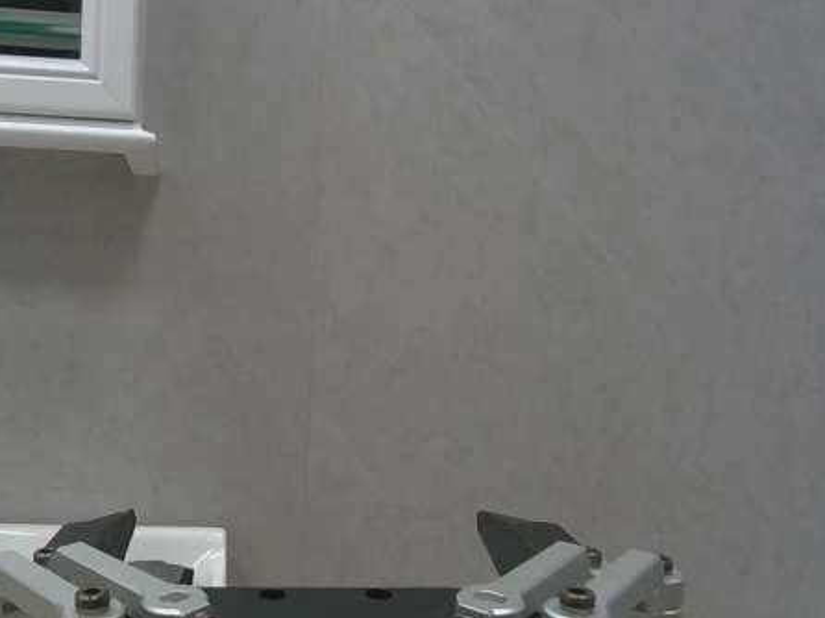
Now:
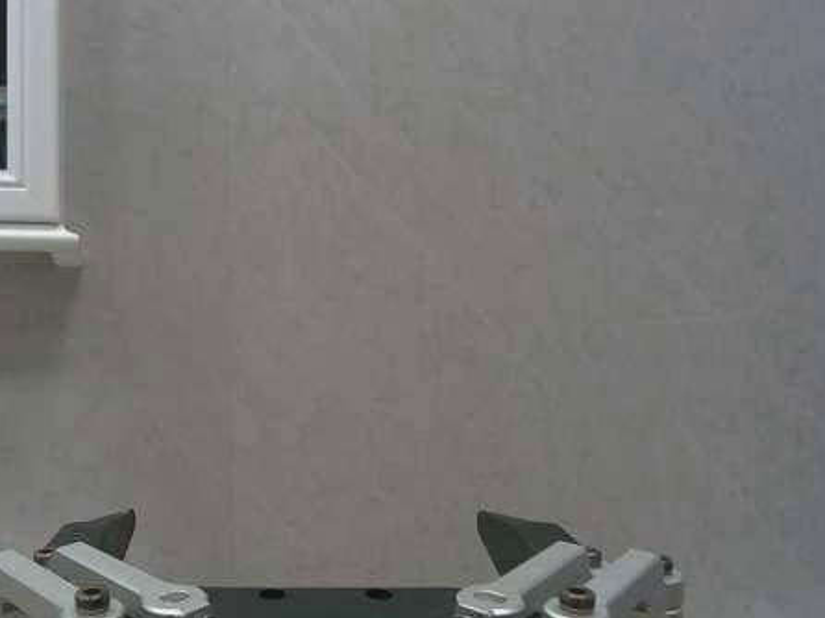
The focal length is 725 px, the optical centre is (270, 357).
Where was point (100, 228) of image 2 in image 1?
[181, 135]
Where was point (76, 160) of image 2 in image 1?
[158, 57]
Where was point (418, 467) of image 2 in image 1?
[518, 416]
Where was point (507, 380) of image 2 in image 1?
[627, 325]
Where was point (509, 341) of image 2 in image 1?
[633, 281]
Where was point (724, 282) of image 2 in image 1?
out of view
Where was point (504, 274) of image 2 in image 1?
[632, 204]
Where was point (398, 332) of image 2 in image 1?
[505, 264]
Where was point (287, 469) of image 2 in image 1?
[371, 408]
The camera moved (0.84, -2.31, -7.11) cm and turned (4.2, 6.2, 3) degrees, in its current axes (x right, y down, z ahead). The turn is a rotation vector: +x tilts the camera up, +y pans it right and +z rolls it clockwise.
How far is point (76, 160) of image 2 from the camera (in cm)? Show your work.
Same point in image 1: (158, 57)
Lens distortion: small
Without the rotation = (158, 57) rotated by (-4.2, -6.2, -3) degrees = (66, 119)
Shift in y = 119 − 160 = -41 px
Pixels from centre = 119 − 357 = -238 px
Depth = (focal length × move down − pixels from centre × move ahead) ÷ shift = (725 × (-2.31) − (-238) × (-7.11)) ÷ (-41) = (-1674.75 − 1692.18) ÷ (-41) = -3366.93 ÷ (-41) = 82.1 cm
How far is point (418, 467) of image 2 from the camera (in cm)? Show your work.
Same point in image 1: (518, 416)
Lens distortion: small
Without the rotation = (518, 416) rotated by (-4.2, -6.2, -3) degrees = (439, 457)
Shift in x = 439 − 418 = 21 px
Pixels from centre = 439 − 270 = 169 px
Depth = (focal length × move right − pixels from centre × move ahead) ÷ shift = (725 × 0.84 − 169 × (-7.11)) ÷ 21 = (609 − (-1201.59)) ÷ 21 = 1810.59 ÷ 21 = 86.2 cm
